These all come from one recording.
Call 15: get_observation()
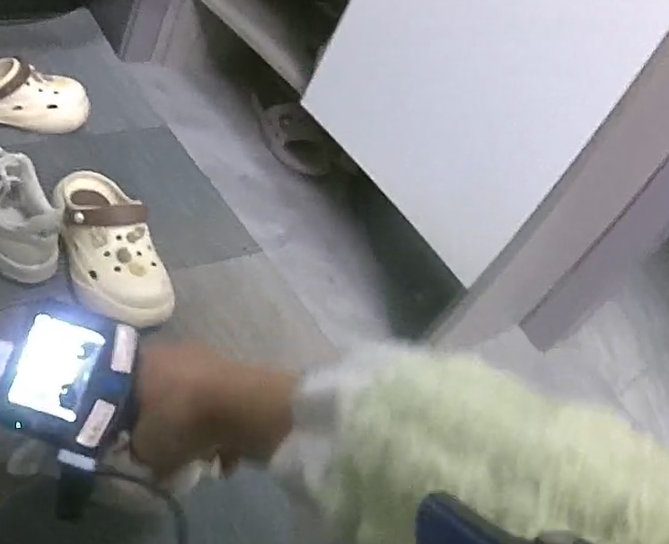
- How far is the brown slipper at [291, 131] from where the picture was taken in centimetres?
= 120.3
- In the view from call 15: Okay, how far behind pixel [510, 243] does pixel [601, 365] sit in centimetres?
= 43.9
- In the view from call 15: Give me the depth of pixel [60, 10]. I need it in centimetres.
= 119.7
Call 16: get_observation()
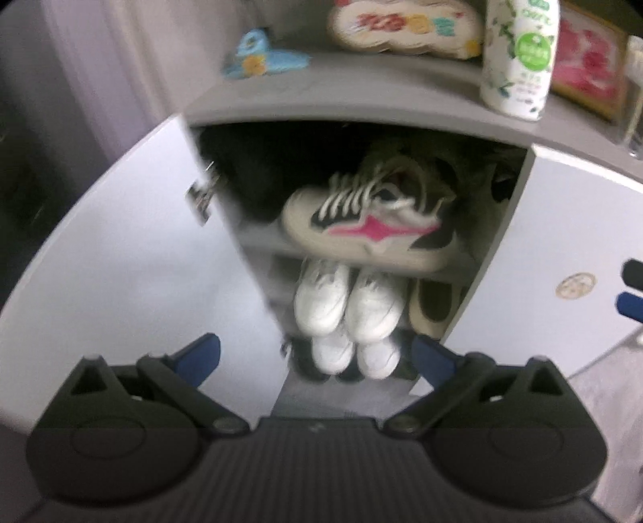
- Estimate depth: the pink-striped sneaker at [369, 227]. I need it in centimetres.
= 36.9
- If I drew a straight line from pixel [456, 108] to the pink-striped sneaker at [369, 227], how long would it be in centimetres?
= 18.3
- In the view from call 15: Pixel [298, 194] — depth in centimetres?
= 114.7
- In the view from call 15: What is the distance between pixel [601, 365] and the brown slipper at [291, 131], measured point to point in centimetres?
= 74.5
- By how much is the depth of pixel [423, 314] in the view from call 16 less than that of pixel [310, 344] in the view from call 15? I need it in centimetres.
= 40.1
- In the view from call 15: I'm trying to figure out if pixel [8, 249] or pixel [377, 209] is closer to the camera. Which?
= pixel [8, 249]
